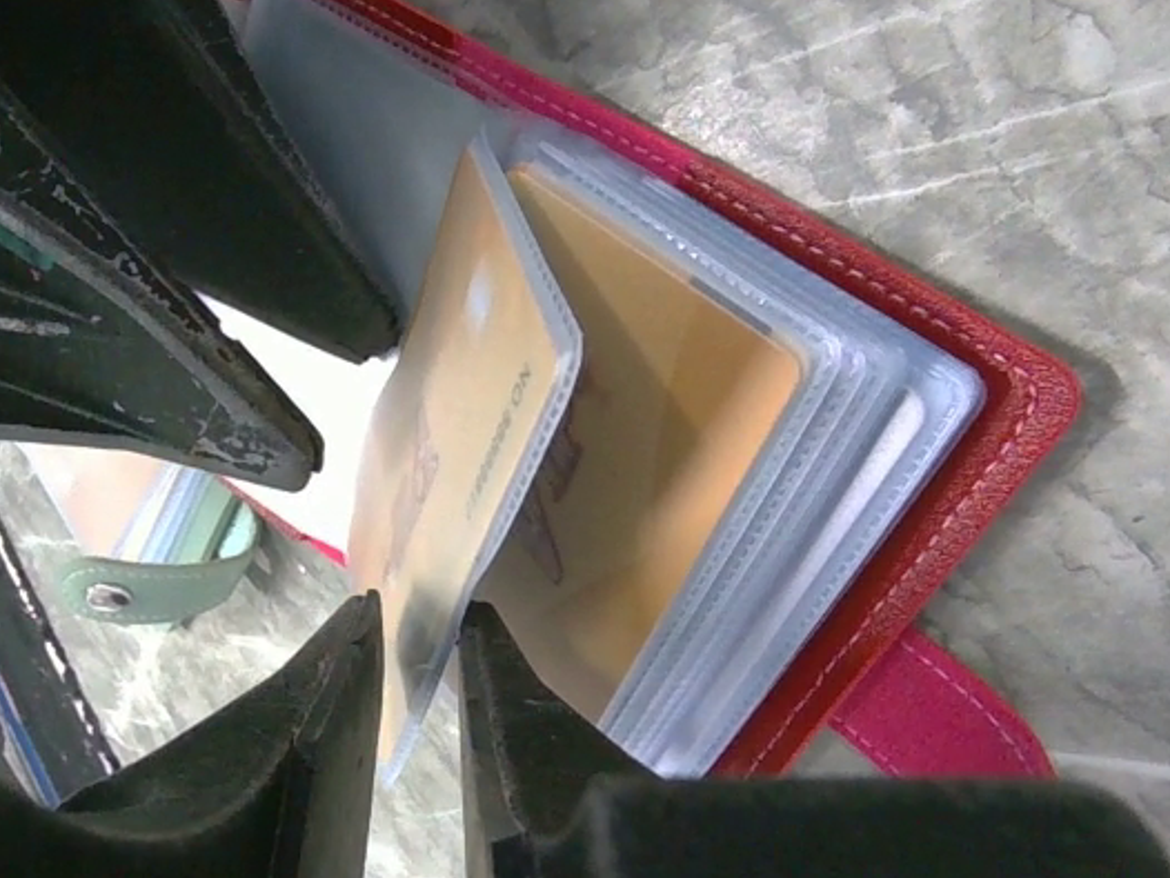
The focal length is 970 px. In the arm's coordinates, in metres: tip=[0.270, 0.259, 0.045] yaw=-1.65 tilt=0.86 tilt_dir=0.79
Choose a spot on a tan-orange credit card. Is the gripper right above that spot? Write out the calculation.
Tan-orange credit card: at (688, 376)
Where the gripper would land: (416, 621)
Error right in the picture: about 0.037 m
Error up in the picture: about 0.043 m
Picture right, in the arm's axes = (cos(yaw), sin(yaw)) = (cos(-1.65), sin(-1.65)) = (-0.079, -0.997)
Picture up, in the arm's axes = (-sin(yaw), cos(yaw)) = (0.997, -0.079)
Move = error right * picture right + error up * picture up = 0.037 * (-0.079, -0.997) + 0.043 * (0.997, -0.079) = (0.040, -0.040) m
Goal = tip + move = (0.270, 0.259) + (0.040, -0.040) = (0.310, 0.219) m
Length of the move = sqrt(0.040^2 + (-0.040)^2) = 0.057 m
Lined up (within 0.02 m)? 0.057 >= 0.02, so no
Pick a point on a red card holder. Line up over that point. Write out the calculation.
Red card holder: at (1028, 410)
Where the gripper would land: (416, 621)
Error right in the picture: about 0.070 m
Error up in the picture: about 0.041 m
Picture right, in the arm's axes = (cos(yaw), sin(yaw)) = (cos(-1.65), sin(-1.65)) = (-0.079, -0.997)
Picture up, in the arm's axes = (-sin(yaw), cos(yaw)) = (0.997, -0.079)
Move = error right * picture right + error up * picture up = 0.070 * (-0.079, -0.997) + 0.041 * (0.997, -0.079) = (0.035, -0.073) m
Goal = tip + move = (0.270, 0.259) + (0.035, -0.073) = (0.305, 0.186) m
Length of the move = sqrt(0.035^2 + (-0.073)^2) = 0.081 m
Lined up already (within 0.02 m)? 0.081 >= 0.02, so no
